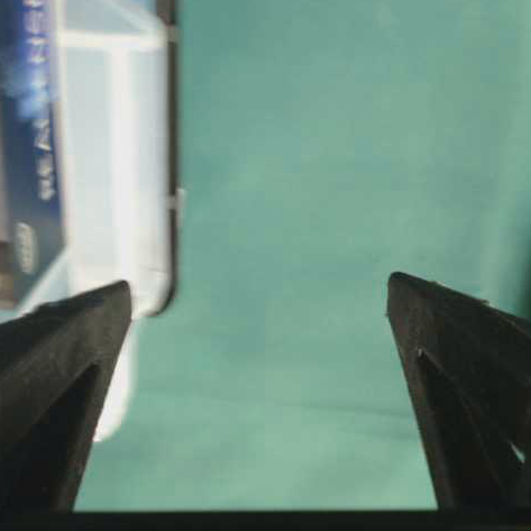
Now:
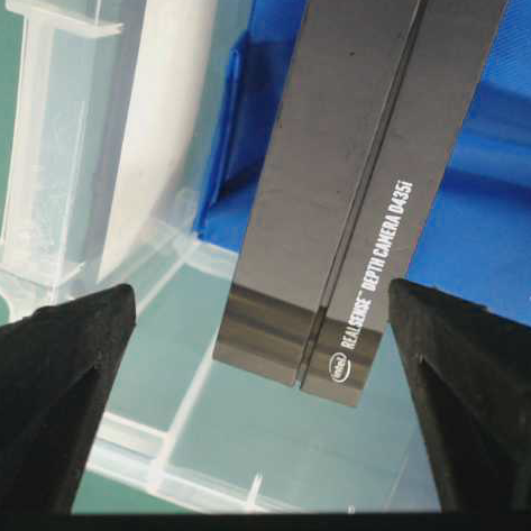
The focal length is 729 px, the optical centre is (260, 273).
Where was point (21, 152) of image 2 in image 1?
out of view
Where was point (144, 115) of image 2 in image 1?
out of view
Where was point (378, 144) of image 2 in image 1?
out of view
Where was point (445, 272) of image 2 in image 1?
out of view
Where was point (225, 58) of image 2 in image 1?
out of view
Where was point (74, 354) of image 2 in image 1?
on the gripper
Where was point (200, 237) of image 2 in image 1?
out of view
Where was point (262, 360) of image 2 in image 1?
out of view
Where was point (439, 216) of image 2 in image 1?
out of view
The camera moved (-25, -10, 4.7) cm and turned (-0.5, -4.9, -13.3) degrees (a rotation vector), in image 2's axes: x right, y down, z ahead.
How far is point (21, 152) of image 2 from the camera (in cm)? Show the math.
Same point in image 1: out of view, so can't triangulate
Depth by eye: about 19.0 cm
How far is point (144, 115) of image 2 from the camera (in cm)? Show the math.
Same point in image 1: out of view, so can't triangulate
Depth by eye: about 22.0 cm
